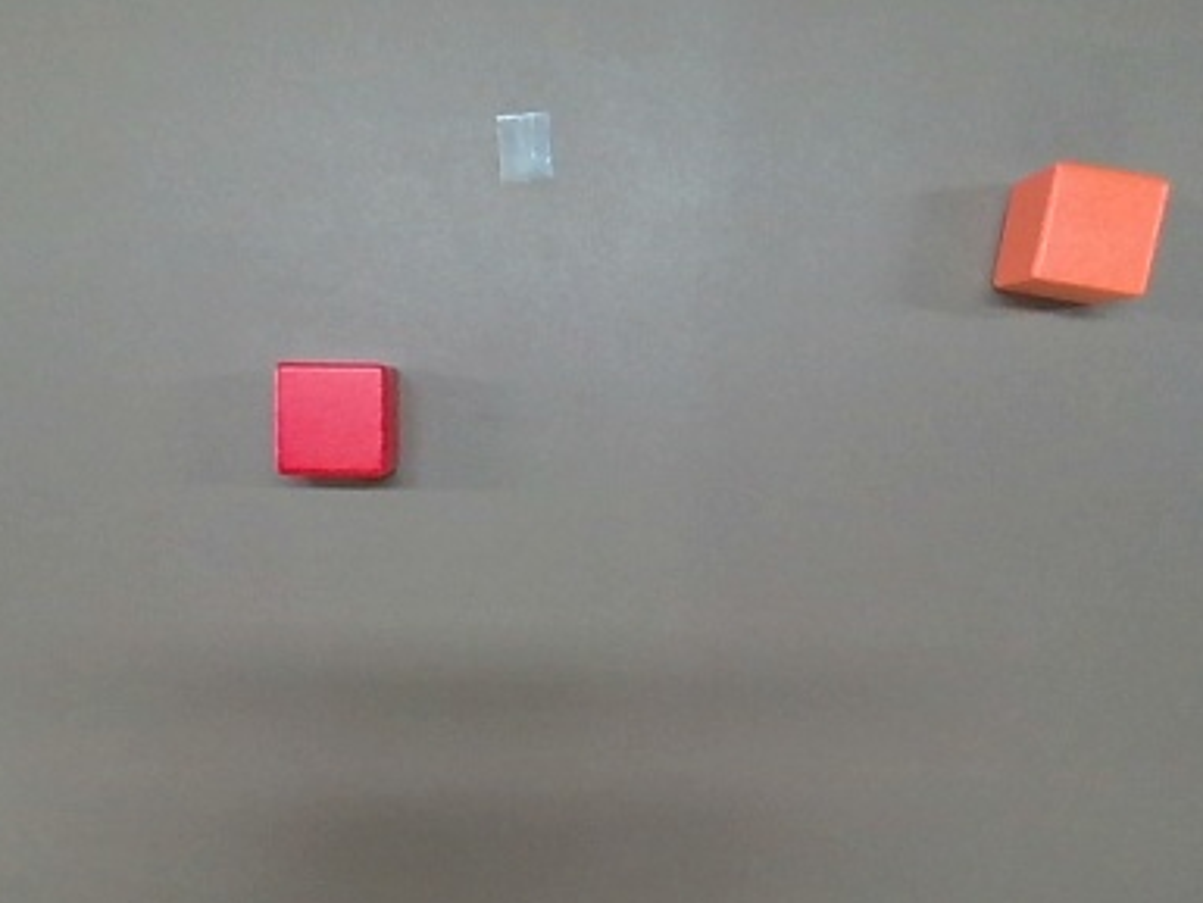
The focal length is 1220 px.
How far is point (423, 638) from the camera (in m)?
0.596
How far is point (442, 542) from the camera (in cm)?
58.7
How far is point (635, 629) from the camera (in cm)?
59.2
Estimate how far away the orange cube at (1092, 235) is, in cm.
50.4
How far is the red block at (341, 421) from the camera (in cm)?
53.3
